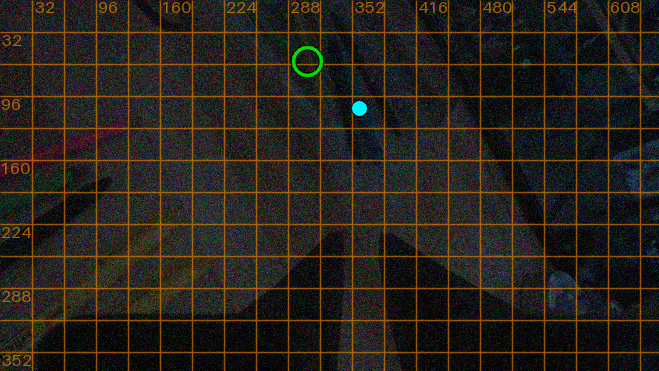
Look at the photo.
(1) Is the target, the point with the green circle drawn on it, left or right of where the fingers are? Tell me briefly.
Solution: Left!
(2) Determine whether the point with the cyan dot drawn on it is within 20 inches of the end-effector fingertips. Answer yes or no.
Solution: Yes.
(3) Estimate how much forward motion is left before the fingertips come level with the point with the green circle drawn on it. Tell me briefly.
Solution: About 9 inches along the axis.
